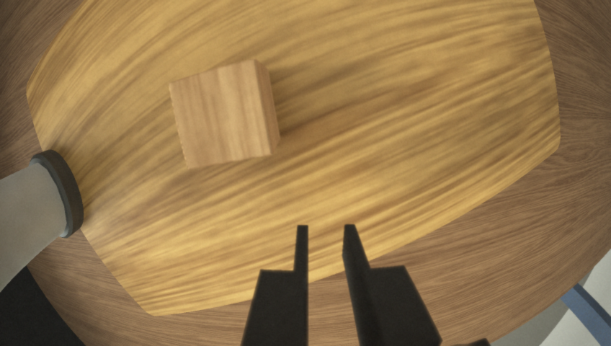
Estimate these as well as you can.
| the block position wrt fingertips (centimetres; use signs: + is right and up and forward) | [-4, +6, -1] |
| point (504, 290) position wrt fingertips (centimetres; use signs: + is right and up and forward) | [+25, -14, +5] |
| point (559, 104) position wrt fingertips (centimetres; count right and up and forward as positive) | [+24, +10, +4] |
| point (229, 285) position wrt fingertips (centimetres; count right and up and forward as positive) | [-7, -7, +4] |
